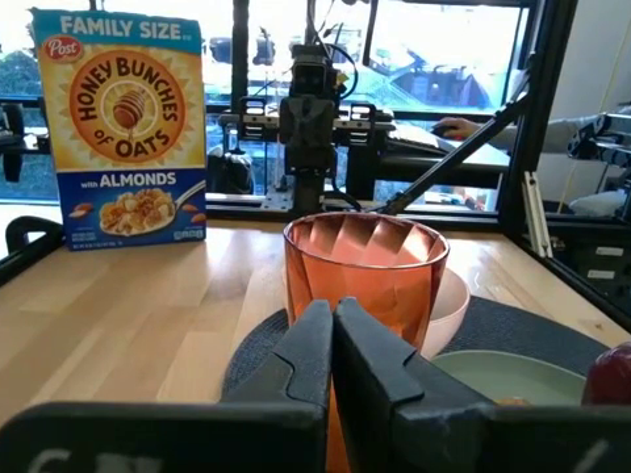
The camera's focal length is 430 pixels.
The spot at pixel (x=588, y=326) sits 48.0 cm from the camera.
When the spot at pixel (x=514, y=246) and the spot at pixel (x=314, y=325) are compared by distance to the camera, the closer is the spot at pixel (x=314, y=325).
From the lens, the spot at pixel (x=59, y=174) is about 53.7 cm away.
